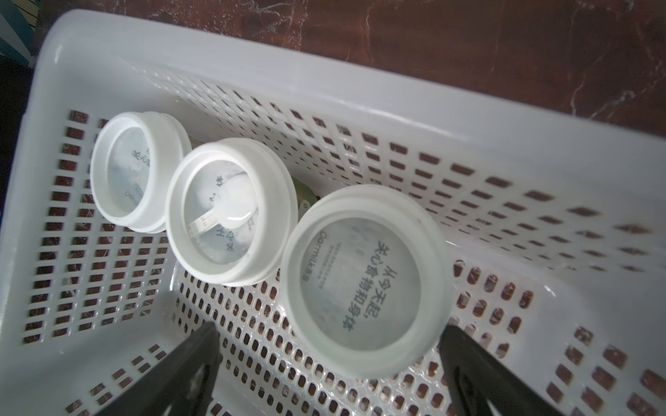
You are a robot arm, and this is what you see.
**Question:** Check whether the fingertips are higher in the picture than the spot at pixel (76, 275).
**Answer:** no

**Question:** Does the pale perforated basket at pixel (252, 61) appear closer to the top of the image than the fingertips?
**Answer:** yes

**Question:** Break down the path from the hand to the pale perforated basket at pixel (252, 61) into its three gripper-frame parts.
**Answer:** left: 2.8 cm / up: 9.3 cm / forward: 3.4 cm

